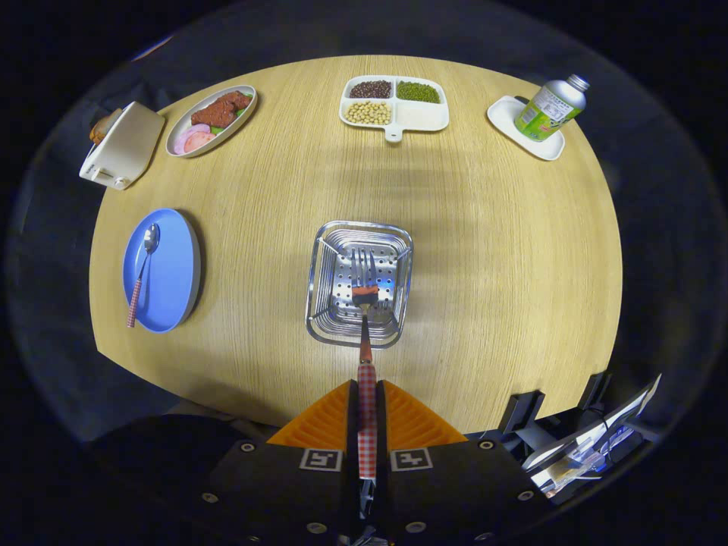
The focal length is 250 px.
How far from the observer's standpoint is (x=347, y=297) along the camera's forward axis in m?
0.261

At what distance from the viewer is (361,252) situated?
0.871 ft

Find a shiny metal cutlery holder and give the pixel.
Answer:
(359, 282)

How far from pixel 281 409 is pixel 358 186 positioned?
1.192 feet

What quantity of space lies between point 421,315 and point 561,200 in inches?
11.67

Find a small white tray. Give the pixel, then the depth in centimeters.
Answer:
(507, 116), 27.2 centimeters

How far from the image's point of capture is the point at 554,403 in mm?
264

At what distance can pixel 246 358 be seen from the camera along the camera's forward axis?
29.7 centimetres

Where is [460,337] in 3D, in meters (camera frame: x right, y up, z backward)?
(0.120, -0.090, -0.282)

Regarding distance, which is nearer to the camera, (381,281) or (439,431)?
(439,431)

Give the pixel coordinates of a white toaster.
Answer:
(120, 145)

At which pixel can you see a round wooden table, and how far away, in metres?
(498,250), 0.279 metres

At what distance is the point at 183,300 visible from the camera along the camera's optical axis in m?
0.292

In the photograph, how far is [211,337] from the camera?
0.990ft

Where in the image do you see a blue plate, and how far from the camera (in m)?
[174,269], 0.298 m

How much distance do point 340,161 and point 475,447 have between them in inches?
13.32

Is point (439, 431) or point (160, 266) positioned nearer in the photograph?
point (439, 431)

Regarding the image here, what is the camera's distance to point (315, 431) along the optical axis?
0.080 meters

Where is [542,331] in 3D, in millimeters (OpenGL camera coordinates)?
(250, -91, -273)

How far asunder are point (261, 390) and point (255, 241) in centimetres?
23.7

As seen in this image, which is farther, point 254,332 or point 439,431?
point 254,332

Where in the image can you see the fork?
[366,356]

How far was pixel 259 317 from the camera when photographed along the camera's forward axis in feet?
0.972
